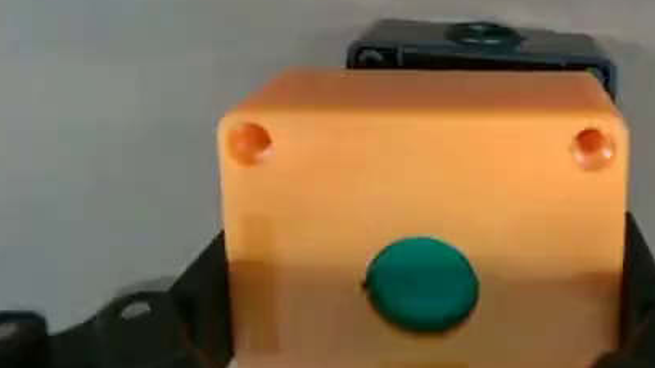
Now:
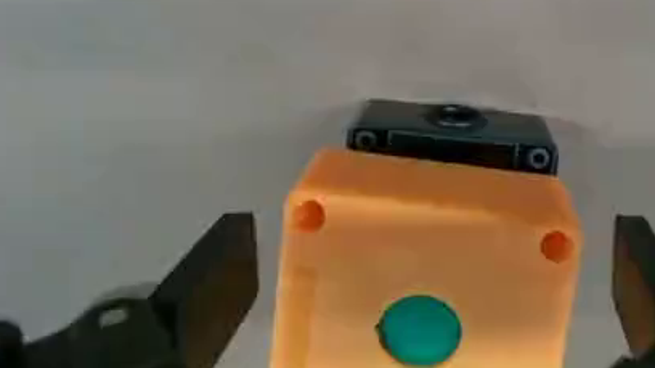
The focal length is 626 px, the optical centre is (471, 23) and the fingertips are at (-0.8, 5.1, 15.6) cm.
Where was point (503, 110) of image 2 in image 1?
[543, 28]
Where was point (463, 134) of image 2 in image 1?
[493, 51]
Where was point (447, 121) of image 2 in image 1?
[473, 38]
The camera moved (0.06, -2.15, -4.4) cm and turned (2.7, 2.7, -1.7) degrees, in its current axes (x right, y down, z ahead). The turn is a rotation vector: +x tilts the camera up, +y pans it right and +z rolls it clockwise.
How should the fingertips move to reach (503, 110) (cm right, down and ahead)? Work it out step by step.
In image 1: (543, 28)
Lens distortion: small
Corrected for the turn = (543, 28) rotated by (-2.7, -2.7, 1.7) degrees = (513, 59)
Parallax in y = 59 − 110 = -51 px
Pixels from centre = 59 − 23 = 36 px
Depth = (focal length × move down − pixels from centre × move ahead) / parallax = (626 × (-2.15) − 36 × (-4.4)) / (-51) = (-1345.9 − (-158.4)) / (-51) = -1187.5 / (-51) = 23.3 cm
Right of the camera = (x − centre x) × depth / focal length = (503 − 471) × 23.3 / 626 = 1.2 cm
Down from the camera = (y − centre y) × depth / focal length = (110 − 23) × 23.3 / 626 = 3.2 cm
From the fingertips = (right, down, depth) − fingertips = (1.2, 3.2, 23.3) − (-0.8, 5.1, 15.6) = (2.0, -1.9, 7.7) cm
Between the fingers? no
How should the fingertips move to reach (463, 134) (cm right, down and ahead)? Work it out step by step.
In image 1: (493, 51)
Lens distortion: small
Corrected for the turn = (493, 51) rotated by (-2.7, -2.7, 1.7) degrees = (462, 81)
Parallax in y = 81 − 134 = -53 px
Pixels from centre = 81 − 23 = 58 px
Depth = (focal length × move down − pixels from centre × move ahead) / parallax = (626 × (-2.15) − 58 × (-4.4)) / (-53) = (-1345.9 − (-255.2)) / (-53) = -1090.7 / (-53) = 20.6 cm
Right of the camera = (x − centre x) × depth / focal length = (463 − 471) × 20.6 / 626 = -0.3 cm
Down from the camera = (y − centre y) × depth / focal length = (134 − 23) × 20.6 / 626 = 3.7 cm
From the fingertips = (right, down, depth) − fingertips = (-0.3, 3.7, 20.6) − (-0.8, 5.1, 15.6) = (0.5, -1.4, 5.0) cm
Between the fingers? no
